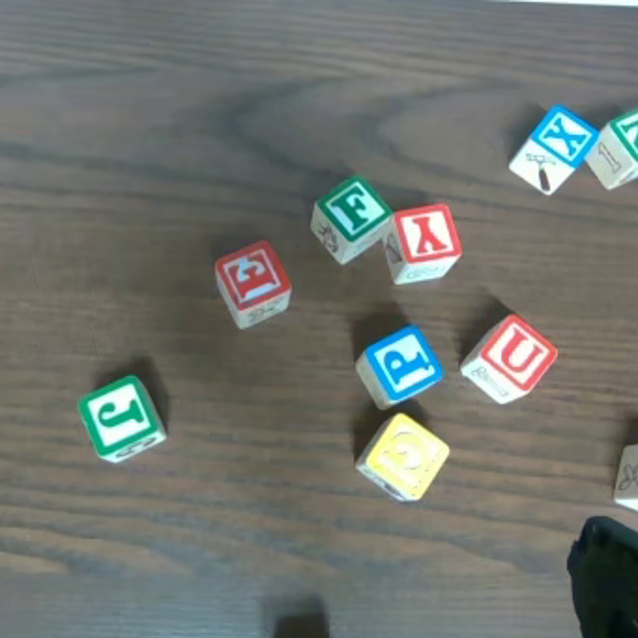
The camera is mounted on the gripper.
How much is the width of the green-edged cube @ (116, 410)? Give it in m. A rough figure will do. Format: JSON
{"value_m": 0.03}
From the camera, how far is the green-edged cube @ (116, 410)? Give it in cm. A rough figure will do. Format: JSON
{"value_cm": 28}
